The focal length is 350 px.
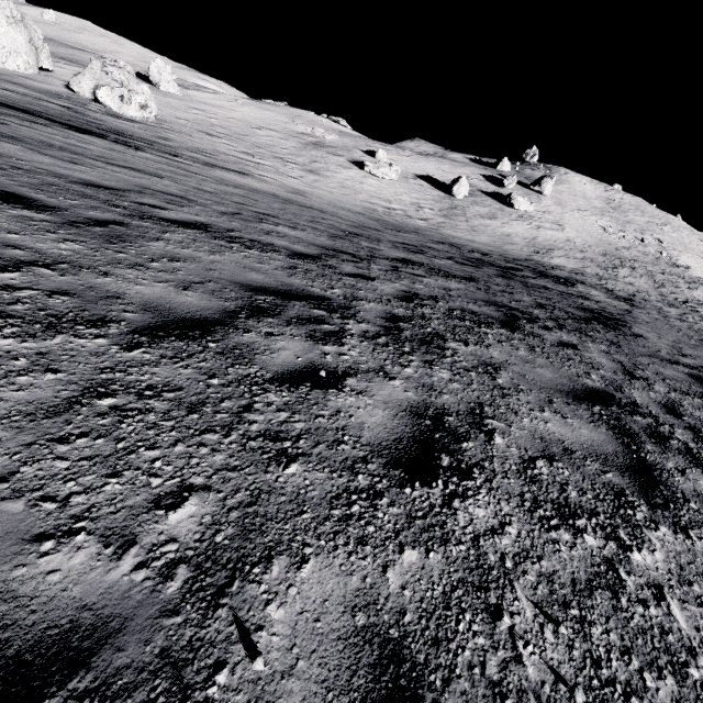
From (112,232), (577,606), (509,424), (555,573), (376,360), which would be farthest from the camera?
(112,232)

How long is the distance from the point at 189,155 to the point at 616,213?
62744 millimetres

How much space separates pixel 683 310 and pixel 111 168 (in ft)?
104

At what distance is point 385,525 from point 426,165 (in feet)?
169

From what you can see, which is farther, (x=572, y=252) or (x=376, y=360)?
(x=572, y=252)

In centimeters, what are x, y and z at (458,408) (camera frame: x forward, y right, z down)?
(313, 95, 50)

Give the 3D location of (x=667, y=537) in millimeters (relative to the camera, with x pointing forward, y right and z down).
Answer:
(2393, 2150, 1267)

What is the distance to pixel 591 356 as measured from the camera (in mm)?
6445

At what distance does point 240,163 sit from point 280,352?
25.0 metres

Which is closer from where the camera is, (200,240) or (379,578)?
(379,578)

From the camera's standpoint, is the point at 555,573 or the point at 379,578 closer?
the point at 379,578

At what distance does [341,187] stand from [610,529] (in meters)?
31.6

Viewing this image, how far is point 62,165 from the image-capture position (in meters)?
7.37

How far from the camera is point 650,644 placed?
5.39ft

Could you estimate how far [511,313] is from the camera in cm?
777

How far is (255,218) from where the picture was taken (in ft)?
29.0

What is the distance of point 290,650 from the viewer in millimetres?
1202

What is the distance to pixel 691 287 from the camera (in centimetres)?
3142

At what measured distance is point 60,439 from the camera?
1646 millimetres

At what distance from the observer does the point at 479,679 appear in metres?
1.30

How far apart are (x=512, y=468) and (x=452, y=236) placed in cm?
2624

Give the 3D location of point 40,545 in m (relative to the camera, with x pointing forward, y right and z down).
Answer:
(1.25, -1.11, 0.69)

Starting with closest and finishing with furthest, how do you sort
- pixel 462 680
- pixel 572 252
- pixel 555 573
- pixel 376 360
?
pixel 462 680 < pixel 555 573 < pixel 376 360 < pixel 572 252
